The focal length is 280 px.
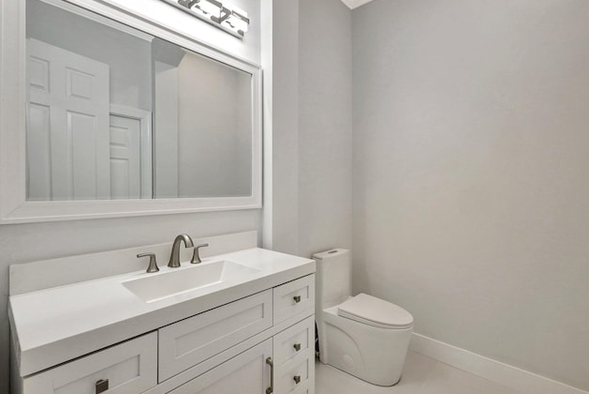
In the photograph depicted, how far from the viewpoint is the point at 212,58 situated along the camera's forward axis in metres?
1.47

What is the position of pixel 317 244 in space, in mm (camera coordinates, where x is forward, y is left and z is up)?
(2102, -175, -352)

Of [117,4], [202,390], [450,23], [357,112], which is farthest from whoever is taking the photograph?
[357,112]

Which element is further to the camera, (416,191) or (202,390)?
(416,191)

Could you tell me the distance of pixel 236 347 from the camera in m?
1.02

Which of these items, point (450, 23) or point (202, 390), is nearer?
point (202, 390)

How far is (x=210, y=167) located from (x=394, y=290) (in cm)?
167

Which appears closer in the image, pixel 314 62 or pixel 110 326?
pixel 110 326

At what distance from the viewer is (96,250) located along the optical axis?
1103 millimetres

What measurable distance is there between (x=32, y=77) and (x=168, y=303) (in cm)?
90

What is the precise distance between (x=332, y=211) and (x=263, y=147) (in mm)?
834

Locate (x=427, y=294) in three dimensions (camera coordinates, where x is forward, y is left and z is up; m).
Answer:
(2.05, -0.96, -0.70)

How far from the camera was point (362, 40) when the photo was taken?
7.65 ft

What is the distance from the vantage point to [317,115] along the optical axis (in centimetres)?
210

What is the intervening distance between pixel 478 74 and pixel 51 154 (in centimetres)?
229

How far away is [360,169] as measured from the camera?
237cm

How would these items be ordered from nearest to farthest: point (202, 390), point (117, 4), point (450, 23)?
point (202, 390), point (117, 4), point (450, 23)

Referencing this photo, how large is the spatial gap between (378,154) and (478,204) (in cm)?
78

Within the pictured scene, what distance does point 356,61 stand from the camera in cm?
237

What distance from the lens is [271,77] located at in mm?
1659

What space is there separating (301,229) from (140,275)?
107 centimetres

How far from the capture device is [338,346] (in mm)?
1859

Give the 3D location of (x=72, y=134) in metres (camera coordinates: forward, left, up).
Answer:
(1.04, 0.82, 0.23)
